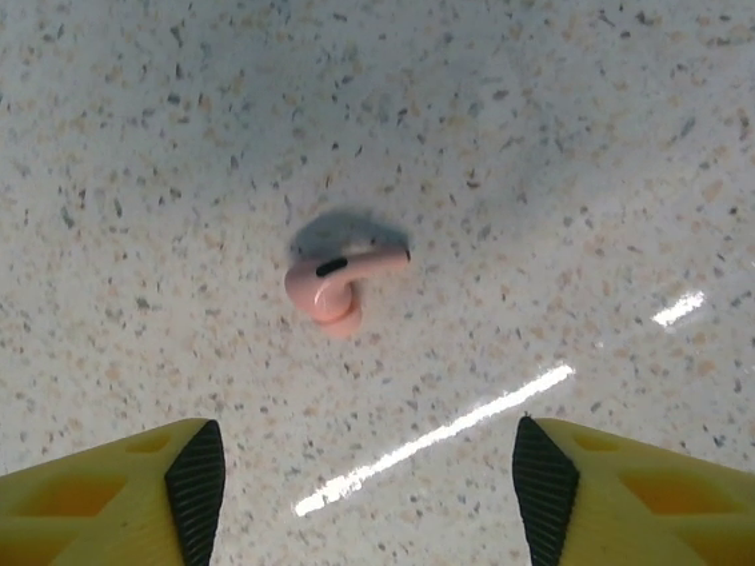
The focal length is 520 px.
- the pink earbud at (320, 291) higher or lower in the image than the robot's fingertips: higher
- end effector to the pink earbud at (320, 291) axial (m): 0.048
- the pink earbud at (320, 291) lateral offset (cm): left by 1.2
